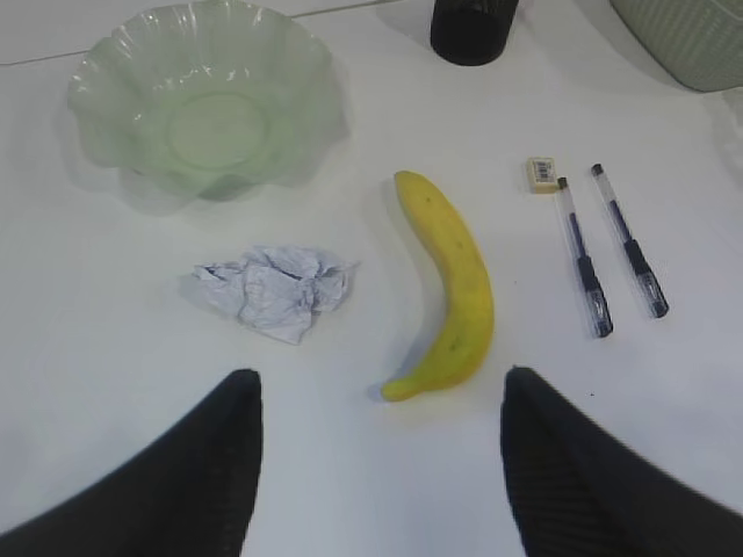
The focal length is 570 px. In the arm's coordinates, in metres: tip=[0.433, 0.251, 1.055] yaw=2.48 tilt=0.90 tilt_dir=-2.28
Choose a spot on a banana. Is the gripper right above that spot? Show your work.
Banana: pixel (452, 288)
Spot straight below the gripper: (350, 536)
Offset right in the image ≈ 0.070 m
Offset up in the image ≈ 0.162 m
Image right, in the arm's axes = (cos(yaw), sin(yaw)) = (cos(2.48), sin(2.48)) = (-0.789, 0.614)
Image up, in the arm's axes = (-sin(yaw), cos(yaw)) = (-0.614, -0.789)
Move = offset right × image right + offset up × image up = 0.070 × (-0.789, 0.614) + 0.162 × (-0.614, -0.789) = (-0.155, -0.085) m
New position = tip + move = (0.433, 0.251) + (-0.155, -0.085) = (0.278, 0.166) m
Length of the move = √((-0.155)² + (-0.085)²) = 0.177 m
Lined up (within 0.02 m)? 0.177 ≥ 0.02, so no
